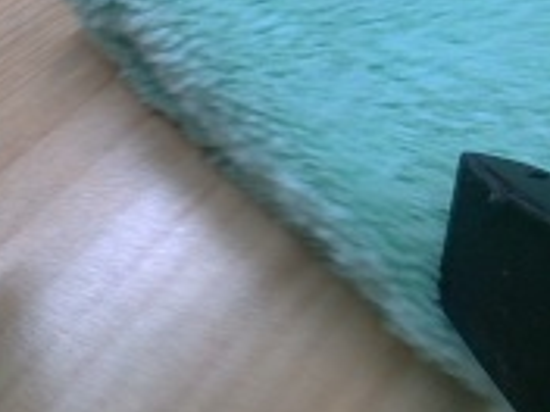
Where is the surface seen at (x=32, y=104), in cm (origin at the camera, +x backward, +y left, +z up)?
(-12.8, 4.8, 2.0)

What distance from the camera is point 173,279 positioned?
0.390 ft

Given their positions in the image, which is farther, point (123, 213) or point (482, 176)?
point (123, 213)

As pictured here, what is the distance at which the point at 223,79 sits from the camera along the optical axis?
0.356ft

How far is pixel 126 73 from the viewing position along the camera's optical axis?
133 millimetres

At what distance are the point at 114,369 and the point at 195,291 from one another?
0.76 inches

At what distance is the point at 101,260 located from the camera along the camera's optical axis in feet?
0.39

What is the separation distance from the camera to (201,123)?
126 millimetres

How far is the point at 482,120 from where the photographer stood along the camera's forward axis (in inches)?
4.66

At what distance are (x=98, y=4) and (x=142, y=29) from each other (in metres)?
0.01

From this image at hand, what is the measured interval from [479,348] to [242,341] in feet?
0.13

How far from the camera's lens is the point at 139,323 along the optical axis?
0.11 m

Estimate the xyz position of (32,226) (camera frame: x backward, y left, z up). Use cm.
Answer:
(-11.8, 4.4, -0.4)

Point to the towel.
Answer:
(504, 29)

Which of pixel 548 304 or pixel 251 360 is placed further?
pixel 251 360

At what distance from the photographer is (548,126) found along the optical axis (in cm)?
12.0
